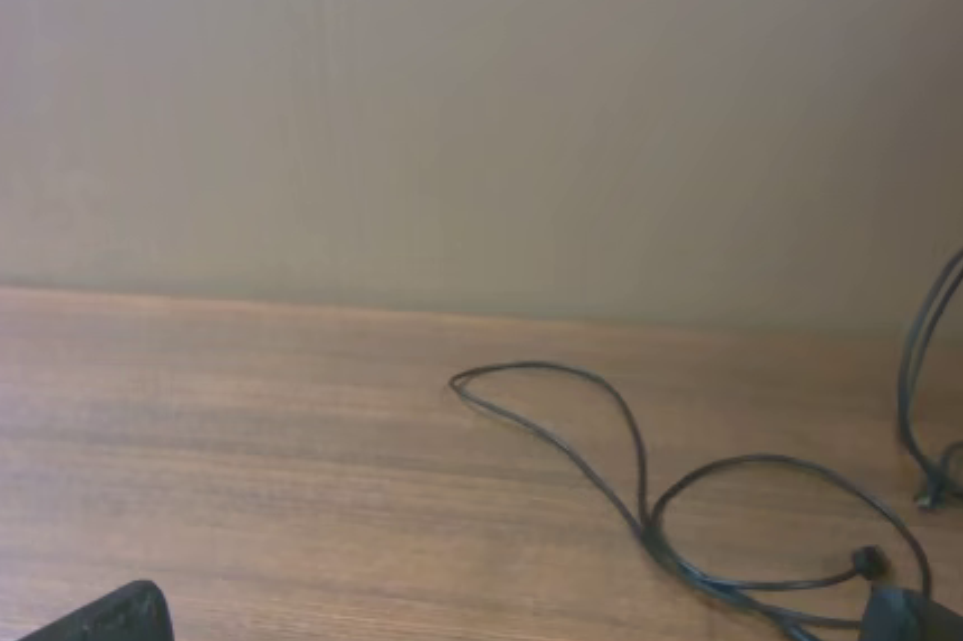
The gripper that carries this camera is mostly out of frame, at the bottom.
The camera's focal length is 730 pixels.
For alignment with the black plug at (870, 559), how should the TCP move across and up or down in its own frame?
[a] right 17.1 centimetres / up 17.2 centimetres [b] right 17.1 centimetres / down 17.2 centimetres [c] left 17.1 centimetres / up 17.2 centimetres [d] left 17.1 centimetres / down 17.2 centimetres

b

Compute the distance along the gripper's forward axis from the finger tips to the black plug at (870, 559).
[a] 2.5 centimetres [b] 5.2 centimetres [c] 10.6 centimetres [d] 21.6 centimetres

d

